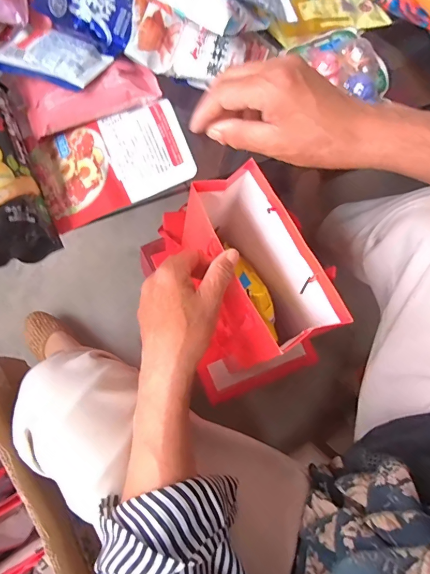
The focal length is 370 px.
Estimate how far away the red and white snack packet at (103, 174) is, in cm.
36.4
